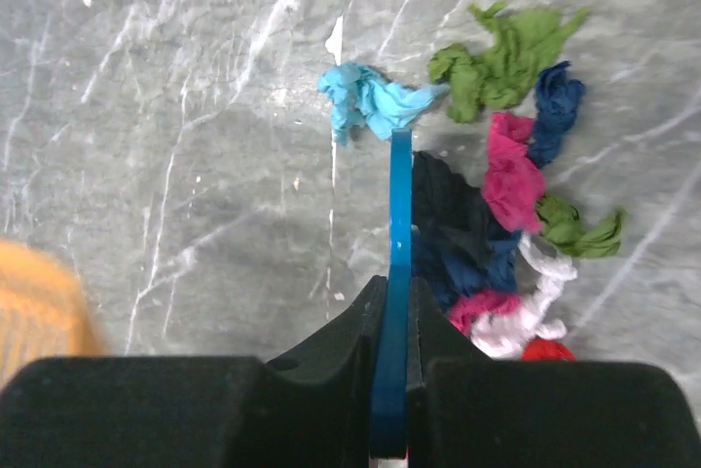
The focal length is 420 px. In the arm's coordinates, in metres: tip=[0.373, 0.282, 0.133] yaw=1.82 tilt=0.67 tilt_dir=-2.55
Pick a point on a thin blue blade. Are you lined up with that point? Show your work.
Thin blue blade: pixel (387, 421)
Spot straight below the gripper: (446, 228)
Gap right in the picture ≈ 0.017 m, ignoring height (the point only appears left of the landing spot because of the viewpoint)
Gap up in the picture ≈ -0.006 m
Picture right, in the arm's axes = (cos(yaw), sin(yaw)) = (cos(1.82), sin(1.82)) = (-0.247, 0.969)
Picture up, in the arm's axes = (-sin(yaw), cos(yaw)) = (-0.969, -0.247)
Move = gap right × picture right + gap up × picture up = 0.017 × (-0.247, 0.969) + (-0.006) × (-0.969, -0.247) = (0.002, 0.018) m
New position = tip + move = (0.373, 0.282) + (0.002, 0.018) = (0.375, 0.300) m
Distance to move = √(0.002² + 0.018²) = 0.018 m
Lined up (within 0.02 m)? 0.018 < 0.02, so yes
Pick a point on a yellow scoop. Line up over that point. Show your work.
Yellow scoop: pixel (44, 327)
Spot straight below the gripper: (446, 228)
Gap right in the picture ≈ -0.142 m
Gap up in the picture ≈ -0.025 m
Picture right, in the arm's axes = (cos(yaw), sin(yaw)) = (cos(1.82), sin(1.82)) = (-0.247, 0.969)
Picture up, in the arm's axes = (-sin(yaw), cos(yaw)) = (-0.969, -0.247)
Move = gap right × picture right + gap up × picture up = -0.142 × (-0.247, 0.969) + (-0.025) × (-0.969, -0.247) = (0.059, -0.131) m
New position = tip + move = (0.373, 0.282) + (0.059, -0.131) = (0.432, 0.151) m
Distance to move = √(0.059² + (-0.131)²) = 0.144 m
Lined up before moving (within 0.02 m)? 0.144 ≥ 0.02, so no
